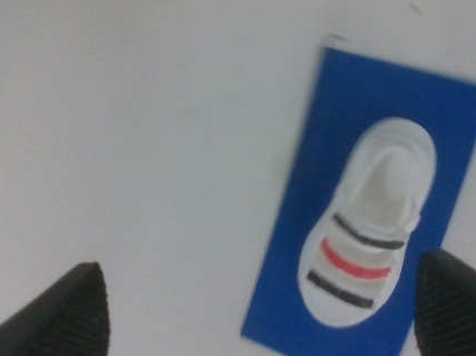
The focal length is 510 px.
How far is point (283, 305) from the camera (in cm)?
33.0
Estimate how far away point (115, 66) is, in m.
0.366
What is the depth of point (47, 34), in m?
0.383
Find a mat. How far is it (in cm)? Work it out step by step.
Pixel: (288, 268)
Edges: (284, 193), (441, 239)
Size in pixels = √((441 − 284)² + (239 − 193)²) = 164 px
True size ≈ 9.9 cm
Distance = focal length × true size / size in pixels = 510 × 9.9 / 164 = 30.8 cm
